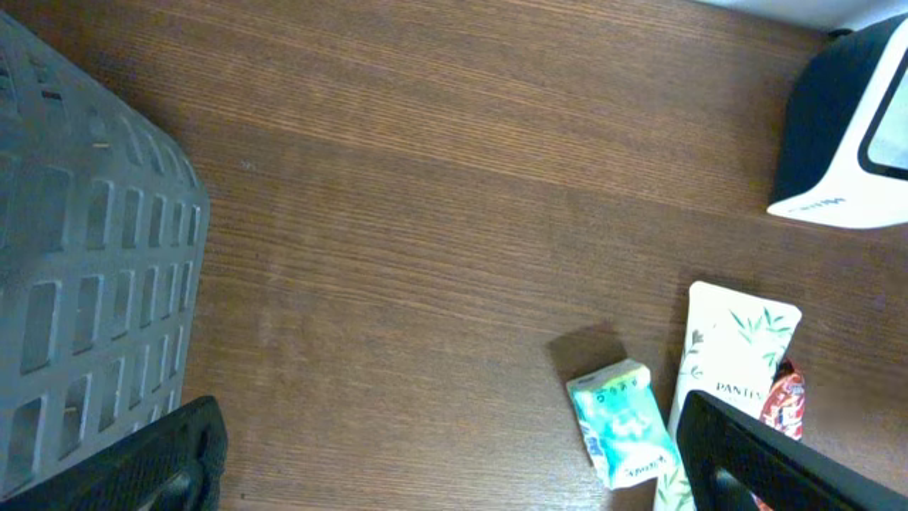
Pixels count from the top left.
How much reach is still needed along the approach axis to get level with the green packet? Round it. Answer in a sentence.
I'd say 6 inches.
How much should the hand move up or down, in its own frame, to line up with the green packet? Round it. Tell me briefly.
7 inches down in the wrist view.
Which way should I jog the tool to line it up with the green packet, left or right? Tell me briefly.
Easy: right.
